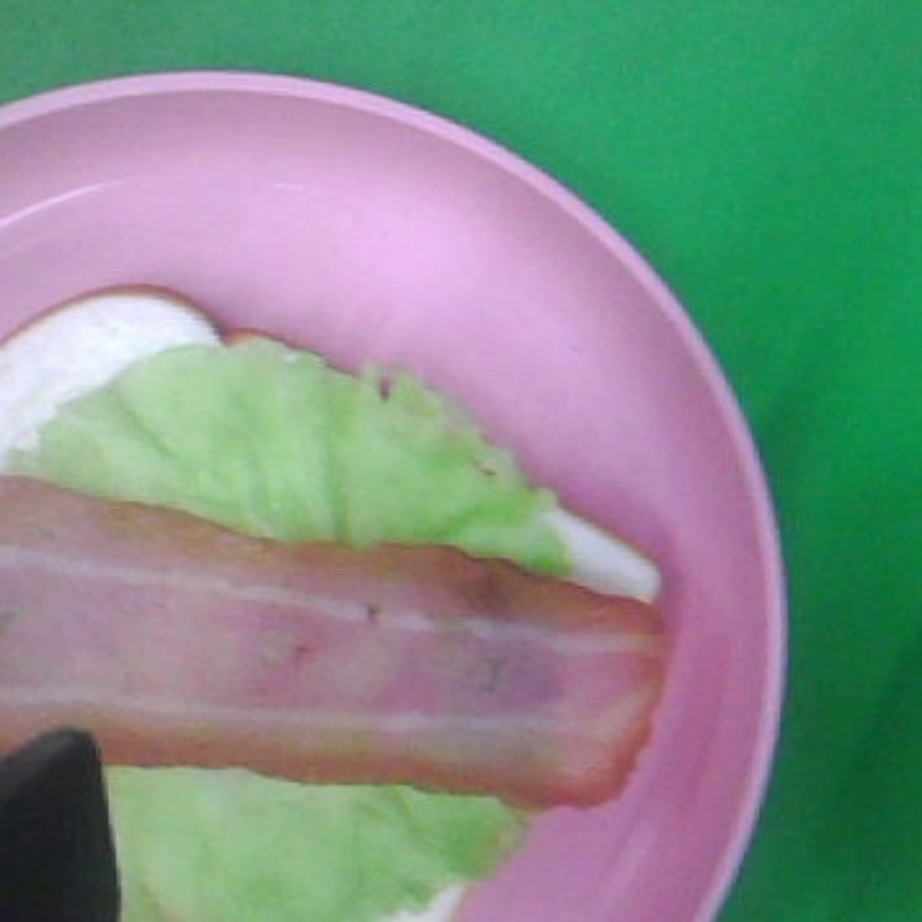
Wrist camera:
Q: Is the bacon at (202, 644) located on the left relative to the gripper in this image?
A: yes
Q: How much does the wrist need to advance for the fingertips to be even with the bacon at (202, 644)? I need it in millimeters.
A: approx. 103 millimeters
